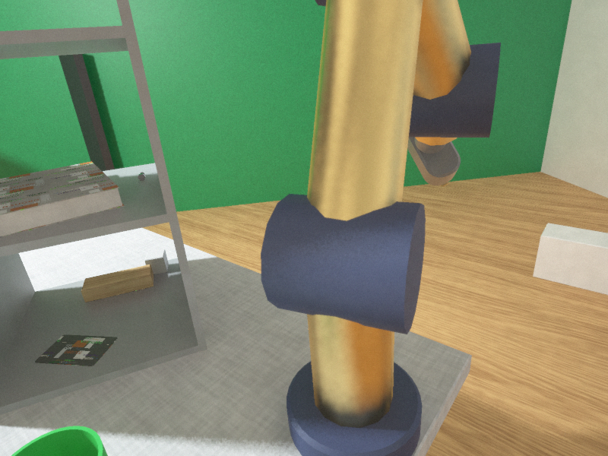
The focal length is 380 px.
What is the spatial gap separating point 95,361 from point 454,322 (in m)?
1.464

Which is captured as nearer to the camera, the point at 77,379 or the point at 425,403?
the point at 425,403

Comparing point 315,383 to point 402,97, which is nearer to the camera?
point 402,97

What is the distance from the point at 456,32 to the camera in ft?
1.197

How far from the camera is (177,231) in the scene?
43.8 centimetres

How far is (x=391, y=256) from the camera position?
10.16 inches

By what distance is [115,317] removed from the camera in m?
0.574

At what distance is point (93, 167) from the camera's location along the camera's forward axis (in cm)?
55.7

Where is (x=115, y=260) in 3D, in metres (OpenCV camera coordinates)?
(-0.380, 0.065, 0.771)

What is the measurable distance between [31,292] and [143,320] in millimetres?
239

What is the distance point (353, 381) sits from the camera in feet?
1.067

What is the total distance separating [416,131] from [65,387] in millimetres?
514

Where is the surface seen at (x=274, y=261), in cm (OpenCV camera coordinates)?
(-2.2, 2.5, 29.1)

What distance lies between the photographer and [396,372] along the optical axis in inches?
15.90

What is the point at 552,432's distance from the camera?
3.737 ft

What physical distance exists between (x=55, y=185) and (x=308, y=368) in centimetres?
38.4

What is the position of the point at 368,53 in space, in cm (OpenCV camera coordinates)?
(4.7, -12.6, 27.8)

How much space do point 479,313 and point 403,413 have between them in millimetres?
1479

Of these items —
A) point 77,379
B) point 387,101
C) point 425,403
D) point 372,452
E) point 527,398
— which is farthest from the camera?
point 527,398

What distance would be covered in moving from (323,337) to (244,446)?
15.7 cm

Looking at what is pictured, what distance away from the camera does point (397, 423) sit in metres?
0.348

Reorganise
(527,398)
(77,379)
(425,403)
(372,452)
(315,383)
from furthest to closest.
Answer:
(527,398)
(77,379)
(425,403)
(315,383)
(372,452)

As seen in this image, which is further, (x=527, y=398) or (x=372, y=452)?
(x=527, y=398)
